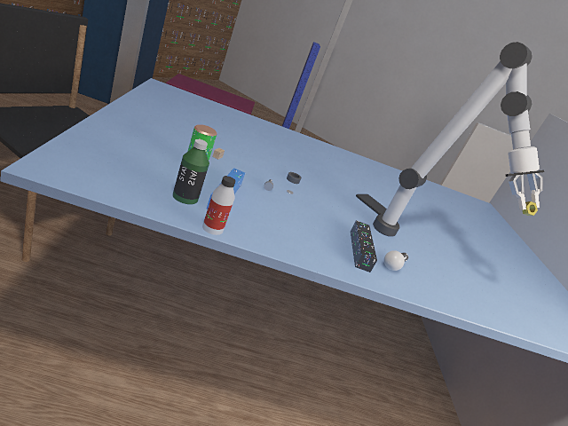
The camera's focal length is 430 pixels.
Q: what depth is the bottle at [219, 207] at
(Unit: m) Format: JSON
A: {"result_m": 0.96}
Q: what depth is the phone at [372, 203] at
(Unit: m) Format: JSON
A: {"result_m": 1.49}
Q: what depth is pixel [124, 311] at
(Unit: m) Format: JSON
A: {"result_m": 1.64}
